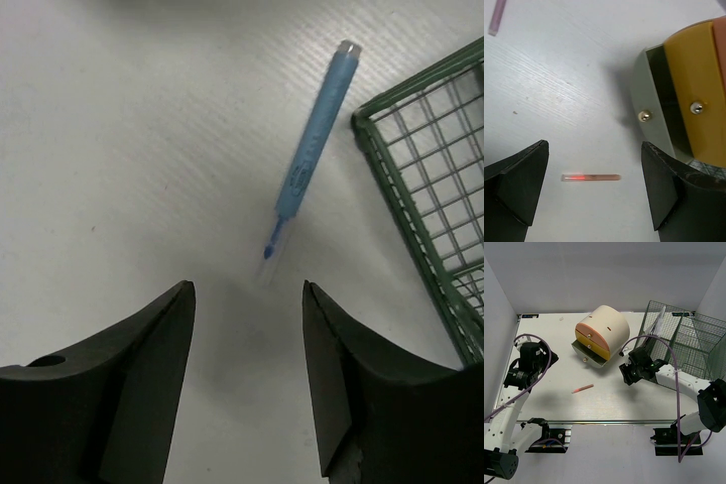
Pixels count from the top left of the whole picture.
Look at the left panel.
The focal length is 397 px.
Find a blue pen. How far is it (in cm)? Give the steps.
Position in the image: (310, 151)
Edges: (264, 256), (352, 42)
Apparent size = √((352 - 264)² + (256 - 42)²) = 231 px
Physical size ≈ 10.8 cm
Distance = focal length × physical size / apparent size = 397 × 10.8 / 231 = 18.6 cm
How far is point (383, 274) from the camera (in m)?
0.205
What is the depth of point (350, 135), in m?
0.186
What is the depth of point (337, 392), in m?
0.082
